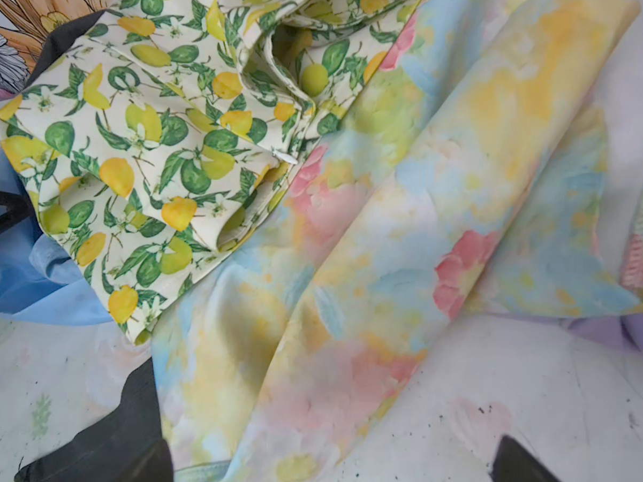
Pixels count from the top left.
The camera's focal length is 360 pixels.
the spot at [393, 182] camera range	0.171 m
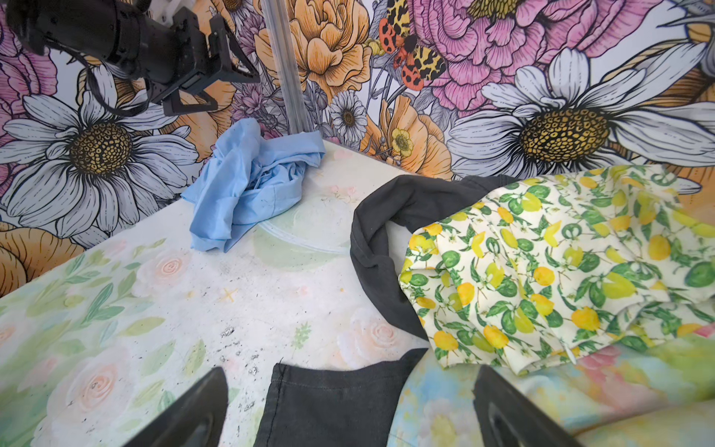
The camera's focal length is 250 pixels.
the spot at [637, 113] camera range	0.314 m
